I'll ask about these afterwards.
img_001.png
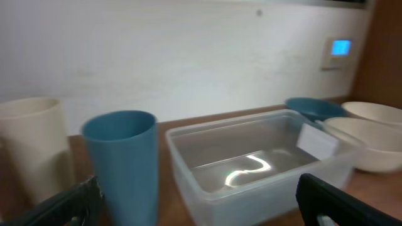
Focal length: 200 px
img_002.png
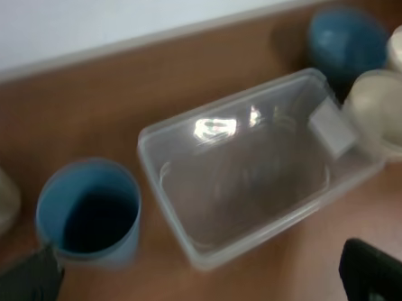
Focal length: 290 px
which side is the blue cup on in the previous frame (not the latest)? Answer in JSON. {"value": "left"}
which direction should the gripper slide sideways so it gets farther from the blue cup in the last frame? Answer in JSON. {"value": "right"}
